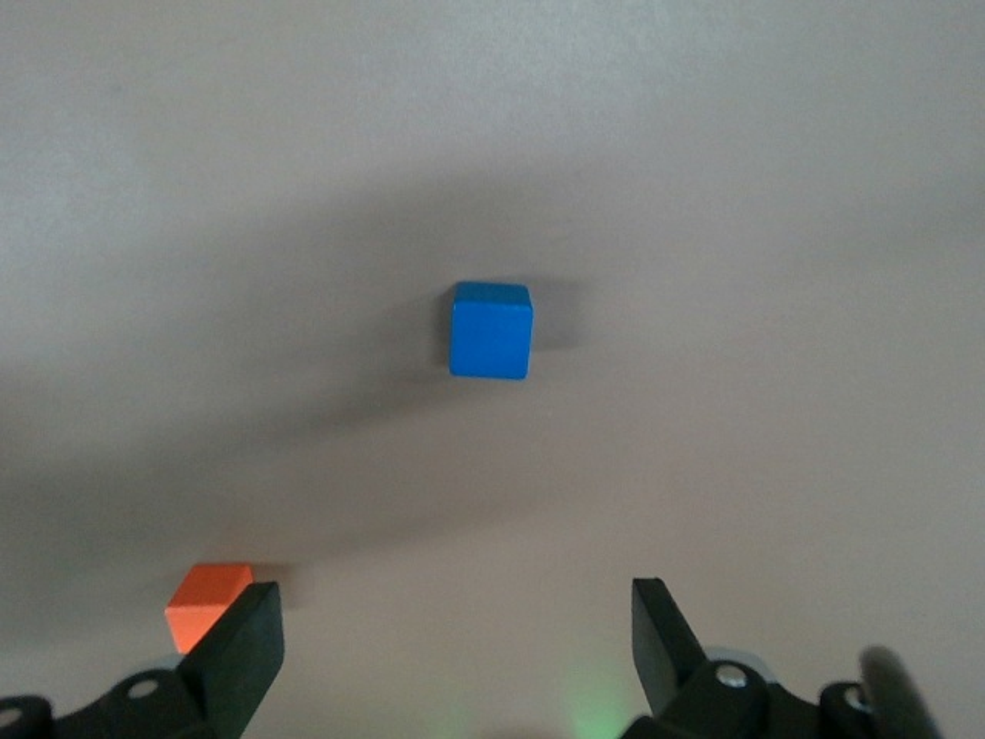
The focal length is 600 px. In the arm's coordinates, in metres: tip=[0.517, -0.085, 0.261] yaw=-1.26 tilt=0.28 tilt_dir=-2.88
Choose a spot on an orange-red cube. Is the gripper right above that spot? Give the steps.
Orange-red cube: pixel (210, 601)
Going straight down, the gripper lands at: (479, 330)
Error right in the picture ~ -0.216 m
Error up in the picture ~ -0.221 m
Picture right, in the arm's axes = (cos(yaw), sin(yaw)) = (cos(-1.26), sin(-1.26)) = (0.306, -0.952)
Picture up, in the arm's axes = (-sin(yaw), cos(yaw)) = (0.952, 0.306)
Move = error right * picture right + error up * picture up = -0.216 * (0.306, -0.952) + (-0.221) * (0.952, 0.306) = (-0.276, 0.138) m
Target = tip + move = (0.517, -0.085) + (-0.276, 0.138) = (0.241, 0.053) m
Length of the move = sqrt((-0.276)**2 + 0.138**2) = 0.309 m
Lined up (within 0.02 m)? 0.309 >= 0.02, so no
